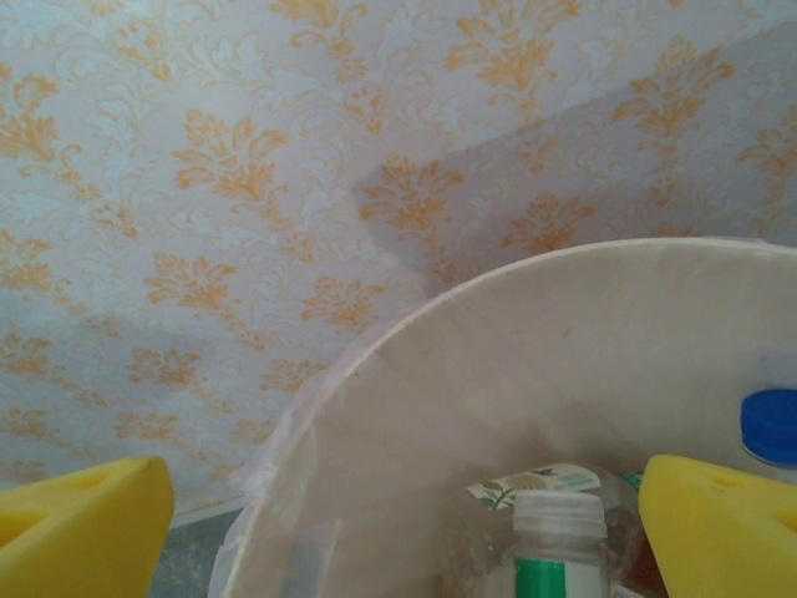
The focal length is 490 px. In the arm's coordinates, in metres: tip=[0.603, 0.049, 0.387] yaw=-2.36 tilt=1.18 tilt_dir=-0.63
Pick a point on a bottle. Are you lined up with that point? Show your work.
Bottle: pixel (554, 555)
Spot straight below the gripper: (533, 593)
Error right in the picture ≈ 0.011 m
Error up in the picture ≈ 0.013 m
Picture right, in the arm's axes = (cos(yaw), sin(yaw)) = (cos(-2.36), sin(-2.36)) = (-0.710, -0.704)
Picture up, in the arm's axes = (-sin(yaw), cos(yaw)) = (0.704, -0.710)
Move = error right · picture right + error up · picture up = 0.011 · (-0.710, -0.704) + 0.013 · (0.704, -0.710) = (0.001, -0.017) m
New position = tip + move = (0.603, 0.049) + (0.001, -0.017) = (0.604, 0.032) m
Distance to move = √(0.001² + (-0.017)²) = 0.017 m
Lined up (within 0.02 m)? 0.017 < 0.02, so yes
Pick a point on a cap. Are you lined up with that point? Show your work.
Cap: pixel (767, 410)
Spot straight below the gripper: (533, 593)
Error right in the picture ≈ 0.107 m
Error up in the picture ≈ 0.058 m
Picture right, in the arm's axes = (cos(yaw), sin(yaw)) = (cos(-2.36), sin(-2.36)) = (-0.710, -0.704)
Picture up, in the arm's axes = (-sin(yaw), cos(yaw)) = (0.704, -0.710)
Move = error right · picture right + error up · picture up = 0.107 · (-0.710, -0.704) + 0.058 · (0.704, -0.710) = (-0.035, -0.117) m
New position = tip + move = (0.603, 0.049) + (-0.035, -0.117) = (0.568, -0.068) m
Distance to move = √((-0.035)² + (-0.117)²) = 0.122 m
Lined up (within 0.02 m)? 0.122 ≥ 0.02, so no
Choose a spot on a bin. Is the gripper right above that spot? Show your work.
Bin: pixel (618, 354)
Spot straight below the gripper: (533, 593)
Error right in the picture ≈ 0.058 m
Error up in the picture ≈ 0.092 m
Picture right, in the arm's axes = (cos(yaw), sin(yaw)) = (cos(-2.36), sin(-2.36)) = (-0.710, -0.704)
Picture up, in the arm's axes = (-sin(yaw), cos(yaw)) = (0.704, -0.710)
Move = error right · picture right + error up · picture up = 0.058 · (-0.710, -0.704) + 0.092 · (0.704, -0.710) = (0.024, -0.106) m
New position = tip + move = (0.603, 0.049) + (0.024, -0.106) = (0.627, -0.057) m
Distance to move = √(0.024² + (-0.106)²) = 0.109 m
Lined up (within 0.02 m)? 0.109 ≥ 0.02, so no
